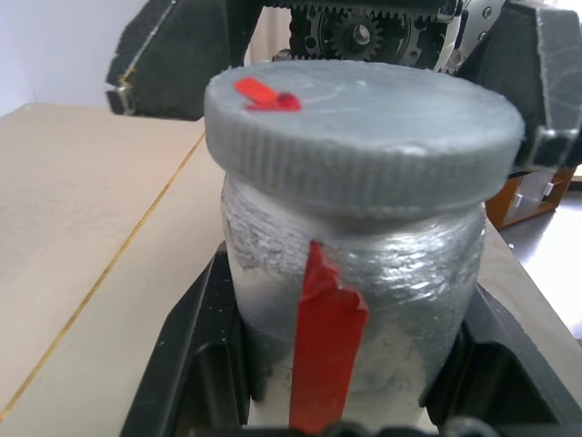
Which one's further back, the spot at (23, 253) or the spot at (348, 413)?
spot at (23, 253)
Please determine how far apart the spot at (180, 25) and the spot at (59, 296) are. In millimetres, please. Number only.
293
The spot at (550, 346) is how far from the camera, in millimetres? Number only.
252
Between the spot at (397, 421) and the spot at (23, 253), how far is it, in millimetres? Number only.
373
Can you tell me whether the spot at (59, 296) or the spot at (397, 421) is closer to the camera?
spot at (397, 421)
